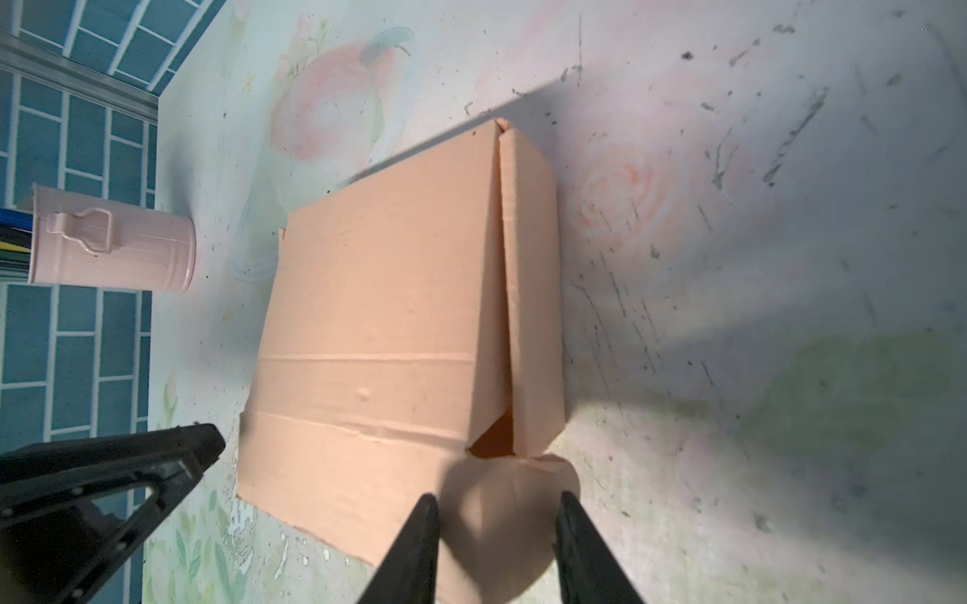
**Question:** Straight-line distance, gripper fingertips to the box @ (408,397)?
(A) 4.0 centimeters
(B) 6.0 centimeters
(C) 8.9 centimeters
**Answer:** (A)

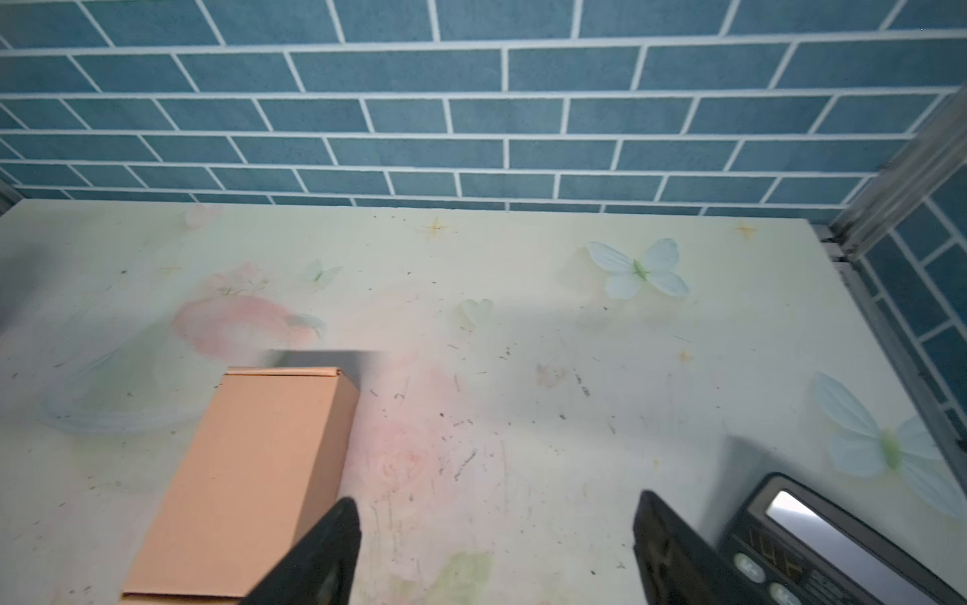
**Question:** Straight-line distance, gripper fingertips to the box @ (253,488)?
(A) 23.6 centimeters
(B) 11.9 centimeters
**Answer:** (A)

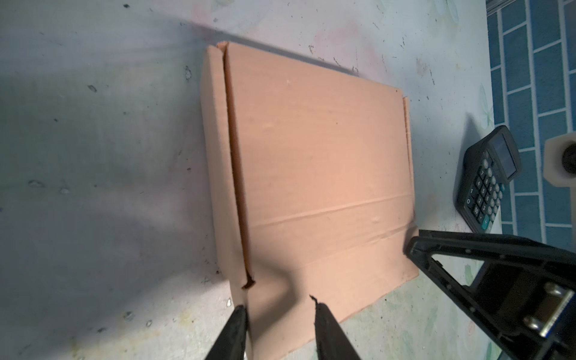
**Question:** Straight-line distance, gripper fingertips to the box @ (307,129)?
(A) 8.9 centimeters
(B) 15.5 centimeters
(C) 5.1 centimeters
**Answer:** (A)

